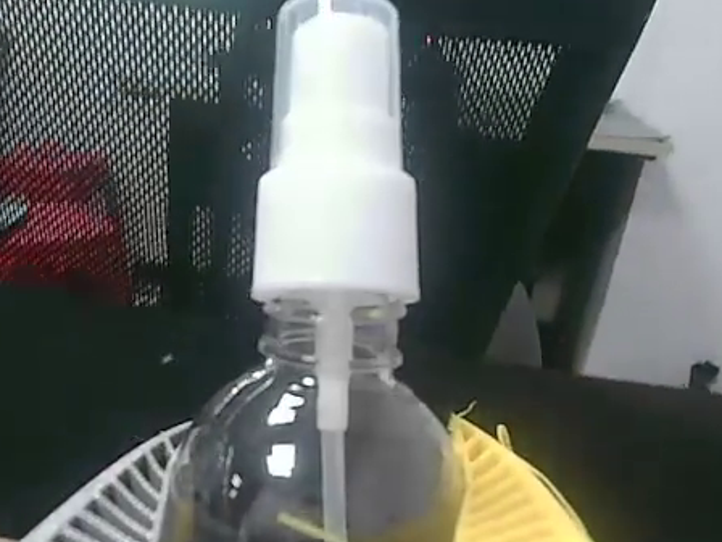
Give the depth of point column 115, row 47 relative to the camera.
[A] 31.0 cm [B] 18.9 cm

A

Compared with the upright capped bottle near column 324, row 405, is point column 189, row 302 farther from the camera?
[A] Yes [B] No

A

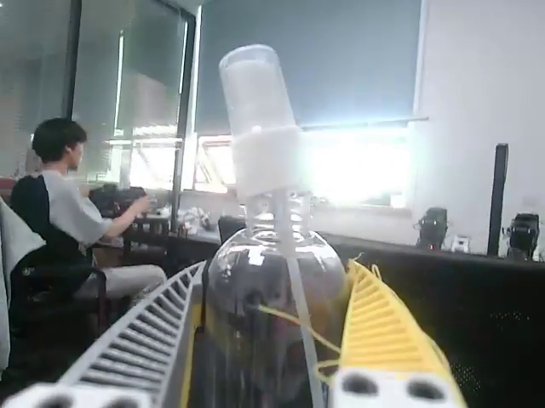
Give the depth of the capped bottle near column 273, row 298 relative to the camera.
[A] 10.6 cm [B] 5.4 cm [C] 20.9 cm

A

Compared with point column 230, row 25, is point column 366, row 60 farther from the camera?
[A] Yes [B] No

B

